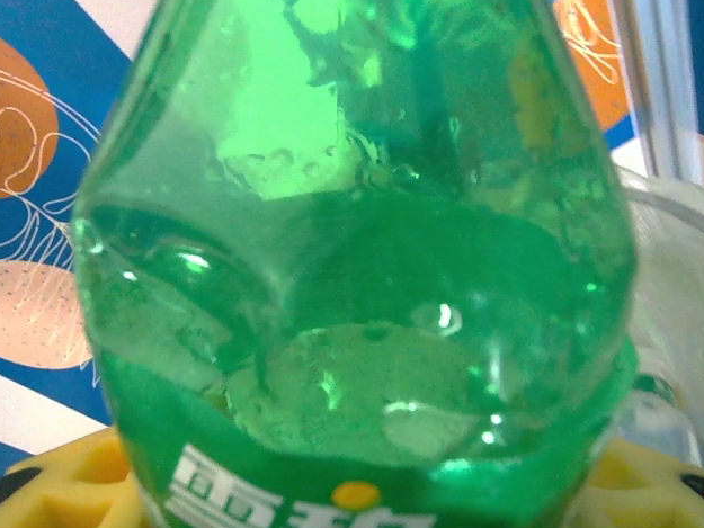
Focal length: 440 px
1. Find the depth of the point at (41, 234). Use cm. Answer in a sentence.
Seen from the camera, the point at (41, 234) lies at a depth of 44.8 centimetres.
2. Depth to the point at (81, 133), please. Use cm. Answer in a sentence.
The camera sees the point at (81, 133) at a depth of 39.6 centimetres.
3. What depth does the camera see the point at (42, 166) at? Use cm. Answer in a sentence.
Along the camera's viewing axis, the point at (42, 166) is 40.7 centimetres out.
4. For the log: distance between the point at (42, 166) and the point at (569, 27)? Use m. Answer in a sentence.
The distance separating the point at (42, 166) and the point at (569, 27) is roughly 0.504 metres.
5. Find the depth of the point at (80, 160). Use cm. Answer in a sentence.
The point at (80, 160) sits 41.0 centimetres from the camera.
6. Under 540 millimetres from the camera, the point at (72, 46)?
yes
